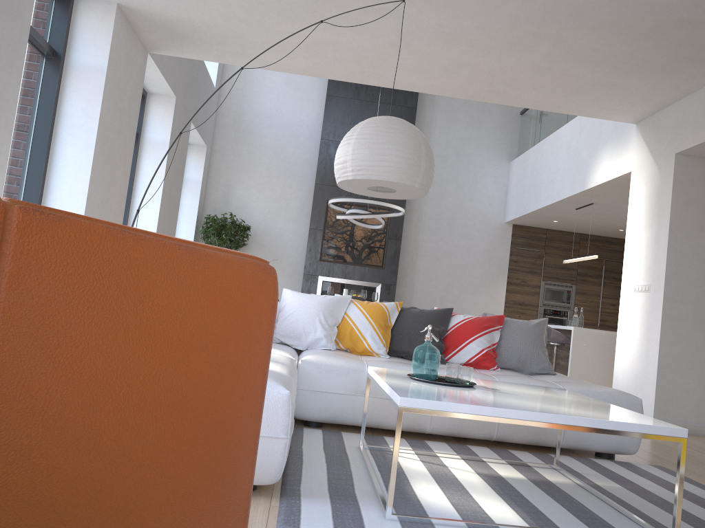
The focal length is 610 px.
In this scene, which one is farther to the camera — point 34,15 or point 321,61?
point 321,61

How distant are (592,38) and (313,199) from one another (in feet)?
18.8

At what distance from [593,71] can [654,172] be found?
52.1 inches

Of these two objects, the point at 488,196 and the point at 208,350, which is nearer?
the point at 208,350

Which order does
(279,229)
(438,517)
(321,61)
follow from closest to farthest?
(438,517)
(321,61)
(279,229)

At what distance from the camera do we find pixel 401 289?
1013 centimetres

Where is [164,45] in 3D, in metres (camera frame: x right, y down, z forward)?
(-1.78, -2.07, 5.78)

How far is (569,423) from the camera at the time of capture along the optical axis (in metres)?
2.24

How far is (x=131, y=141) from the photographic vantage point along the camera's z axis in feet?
19.2

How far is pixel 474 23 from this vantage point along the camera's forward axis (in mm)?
4634

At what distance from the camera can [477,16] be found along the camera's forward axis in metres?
4.52

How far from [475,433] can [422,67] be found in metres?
3.38

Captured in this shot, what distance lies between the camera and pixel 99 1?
16.4 feet

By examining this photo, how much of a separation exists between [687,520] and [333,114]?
828cm

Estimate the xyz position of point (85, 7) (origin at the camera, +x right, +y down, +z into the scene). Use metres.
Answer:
(-2.18, -2.09, 4.98)

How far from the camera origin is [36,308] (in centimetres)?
57

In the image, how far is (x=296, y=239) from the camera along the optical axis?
395 inches

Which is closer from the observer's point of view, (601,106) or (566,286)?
(601,106)

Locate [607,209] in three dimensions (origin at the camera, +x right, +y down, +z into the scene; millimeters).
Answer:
(3458, -742, 8276)

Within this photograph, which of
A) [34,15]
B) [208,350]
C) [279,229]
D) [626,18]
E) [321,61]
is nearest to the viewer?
[208,350]

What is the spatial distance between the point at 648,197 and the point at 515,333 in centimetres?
249

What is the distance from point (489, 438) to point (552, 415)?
1.55 m

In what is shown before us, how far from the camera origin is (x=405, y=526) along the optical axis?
2.12m
